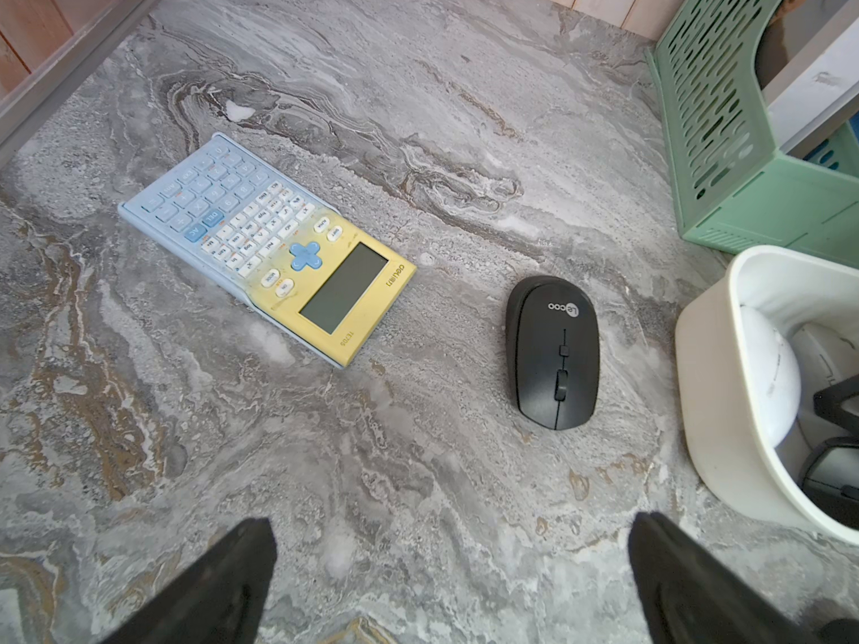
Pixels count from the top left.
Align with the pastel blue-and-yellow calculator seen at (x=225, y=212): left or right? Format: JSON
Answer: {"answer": "left"}
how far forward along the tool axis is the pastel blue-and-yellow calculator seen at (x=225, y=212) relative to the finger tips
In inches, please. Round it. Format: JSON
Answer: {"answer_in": 7}
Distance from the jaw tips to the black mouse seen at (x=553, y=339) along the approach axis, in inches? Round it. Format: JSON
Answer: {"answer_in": 5}
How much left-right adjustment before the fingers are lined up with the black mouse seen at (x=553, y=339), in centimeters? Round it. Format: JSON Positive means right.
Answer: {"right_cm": 6}
